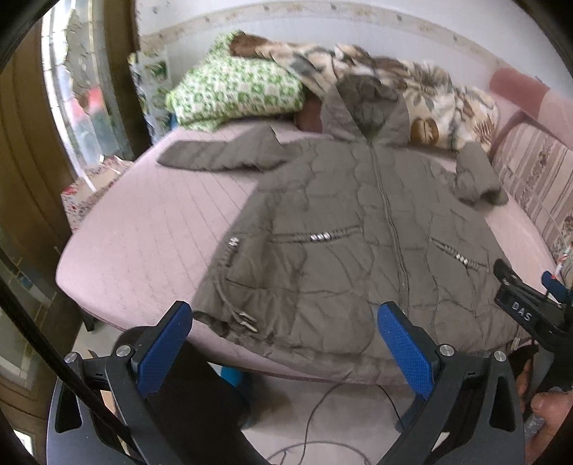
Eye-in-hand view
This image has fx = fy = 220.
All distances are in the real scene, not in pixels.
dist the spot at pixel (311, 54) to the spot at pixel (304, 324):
89.5 cm
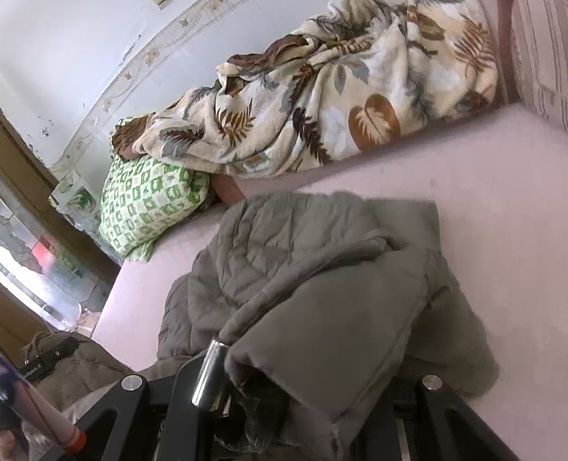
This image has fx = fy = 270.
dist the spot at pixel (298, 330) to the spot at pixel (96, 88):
120.4 cm
